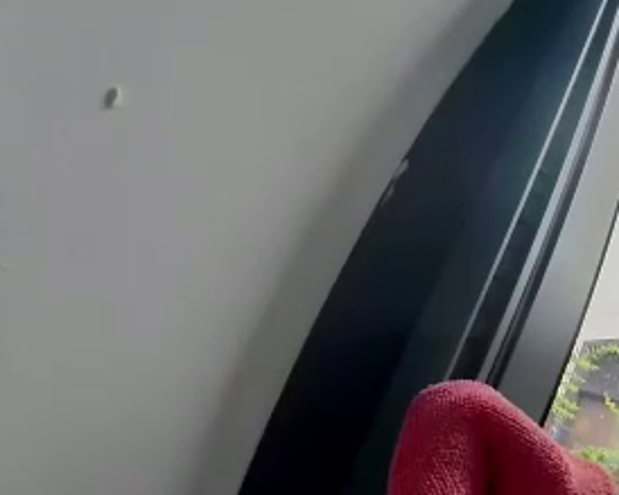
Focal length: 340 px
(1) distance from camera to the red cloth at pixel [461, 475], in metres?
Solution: 0.071m.
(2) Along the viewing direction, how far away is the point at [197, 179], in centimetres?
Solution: 12.9cm.
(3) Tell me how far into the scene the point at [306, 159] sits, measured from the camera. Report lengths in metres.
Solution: 0.143m.
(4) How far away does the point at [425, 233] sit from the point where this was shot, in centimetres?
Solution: 14.8cm.
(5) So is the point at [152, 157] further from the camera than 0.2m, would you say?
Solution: No.
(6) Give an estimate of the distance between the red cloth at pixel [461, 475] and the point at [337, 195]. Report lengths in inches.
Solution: 4.5in.
